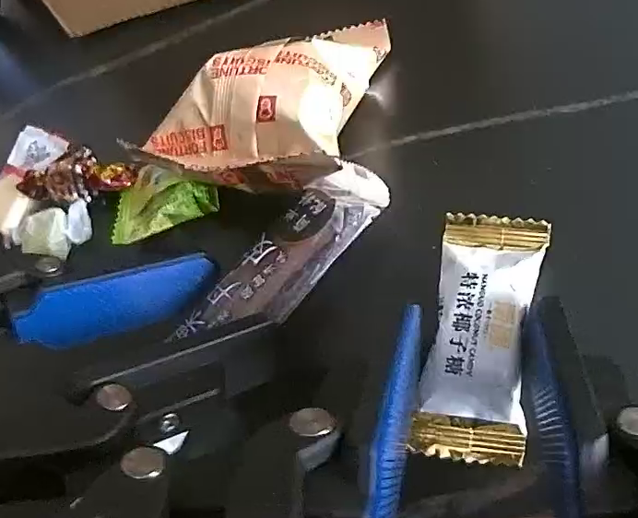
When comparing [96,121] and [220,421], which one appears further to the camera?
[96,121]

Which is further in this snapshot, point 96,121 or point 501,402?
point 96,121

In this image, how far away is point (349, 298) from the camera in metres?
0.15

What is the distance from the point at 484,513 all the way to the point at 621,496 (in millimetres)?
52

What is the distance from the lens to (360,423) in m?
0.09

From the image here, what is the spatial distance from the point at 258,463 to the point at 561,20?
16.4cm

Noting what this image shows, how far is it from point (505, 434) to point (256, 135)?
3.67 inches

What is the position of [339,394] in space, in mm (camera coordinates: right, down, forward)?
(3, 23, 94)

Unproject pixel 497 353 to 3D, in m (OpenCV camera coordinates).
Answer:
(0.037, 0.021, 0.118)

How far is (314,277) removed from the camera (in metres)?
0.14

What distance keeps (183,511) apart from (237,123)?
10.0 cm

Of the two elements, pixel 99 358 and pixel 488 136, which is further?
pixel 488 136

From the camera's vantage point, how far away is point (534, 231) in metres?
0.13

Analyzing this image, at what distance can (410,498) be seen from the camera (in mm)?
121

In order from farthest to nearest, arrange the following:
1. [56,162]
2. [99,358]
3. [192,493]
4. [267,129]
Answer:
[56,162]
[267,129]
[99,358]
[192,493]

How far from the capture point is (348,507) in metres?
0.07

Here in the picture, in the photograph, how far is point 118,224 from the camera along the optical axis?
0.633 feet

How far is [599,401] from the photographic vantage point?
0.271 feet

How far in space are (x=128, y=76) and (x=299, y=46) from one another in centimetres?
13.0

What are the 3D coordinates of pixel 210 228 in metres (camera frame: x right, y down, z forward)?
(-0.035, -0.009, 0.181)

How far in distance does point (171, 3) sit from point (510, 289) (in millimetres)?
224

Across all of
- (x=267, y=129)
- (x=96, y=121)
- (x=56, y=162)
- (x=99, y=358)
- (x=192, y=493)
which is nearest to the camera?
(x=192, y=493)

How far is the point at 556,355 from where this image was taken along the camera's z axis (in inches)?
3.69
